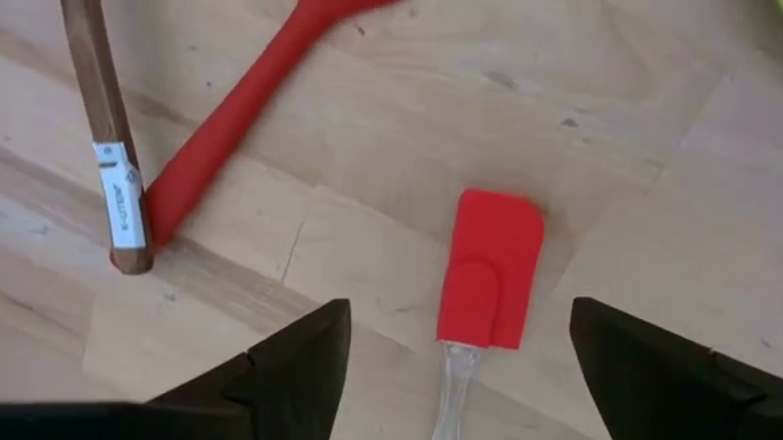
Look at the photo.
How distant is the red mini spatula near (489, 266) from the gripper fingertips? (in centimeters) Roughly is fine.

5cm

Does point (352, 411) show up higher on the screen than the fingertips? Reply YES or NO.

NO

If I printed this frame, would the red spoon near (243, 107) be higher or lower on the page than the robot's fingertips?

higher

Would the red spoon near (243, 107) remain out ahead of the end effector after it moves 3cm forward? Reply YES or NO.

YES

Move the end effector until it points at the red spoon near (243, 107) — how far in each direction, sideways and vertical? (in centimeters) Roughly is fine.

7cm left / 5cm up

